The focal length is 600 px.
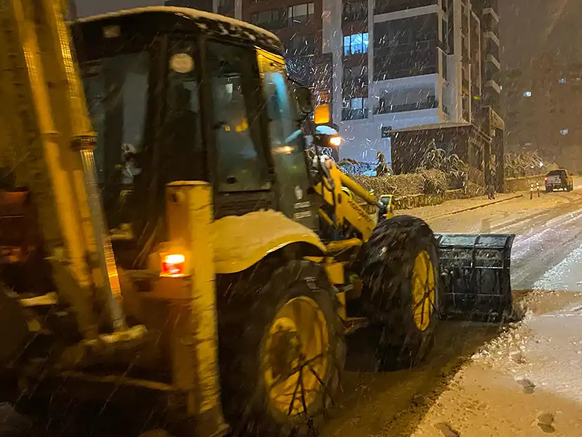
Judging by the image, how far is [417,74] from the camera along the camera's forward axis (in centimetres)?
5098

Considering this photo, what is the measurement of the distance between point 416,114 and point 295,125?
159 feet

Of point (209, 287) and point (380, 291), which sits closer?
point (209, 287)

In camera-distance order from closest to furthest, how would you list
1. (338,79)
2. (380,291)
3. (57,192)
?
(57,192) → (380,291) → (338,79)

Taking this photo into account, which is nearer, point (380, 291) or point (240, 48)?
point (240, 48)

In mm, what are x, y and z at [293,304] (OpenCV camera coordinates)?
(20, 559, 3863)

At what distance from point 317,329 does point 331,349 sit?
0.17 meters

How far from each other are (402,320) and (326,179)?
142 centimetres

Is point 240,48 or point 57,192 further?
point 240,48

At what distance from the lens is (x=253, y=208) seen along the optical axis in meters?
4.13

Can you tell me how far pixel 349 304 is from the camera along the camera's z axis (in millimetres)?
5391

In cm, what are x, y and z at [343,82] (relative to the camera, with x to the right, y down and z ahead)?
(491, -1268, 5588)

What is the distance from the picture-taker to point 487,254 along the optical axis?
7.20 m

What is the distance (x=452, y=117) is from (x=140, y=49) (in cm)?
5387

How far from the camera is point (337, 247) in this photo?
529cm

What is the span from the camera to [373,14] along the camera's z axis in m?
54.1

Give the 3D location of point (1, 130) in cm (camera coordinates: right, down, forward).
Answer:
(-147, -45, 314)

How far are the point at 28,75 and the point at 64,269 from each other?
0.95 metres

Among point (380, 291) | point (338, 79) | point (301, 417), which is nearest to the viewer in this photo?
point (301, 417)

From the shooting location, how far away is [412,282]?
5.33 metres

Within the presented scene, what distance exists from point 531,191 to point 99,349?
36962 millimetres

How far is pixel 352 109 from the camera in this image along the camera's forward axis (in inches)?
2175

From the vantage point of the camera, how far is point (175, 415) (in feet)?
10.3
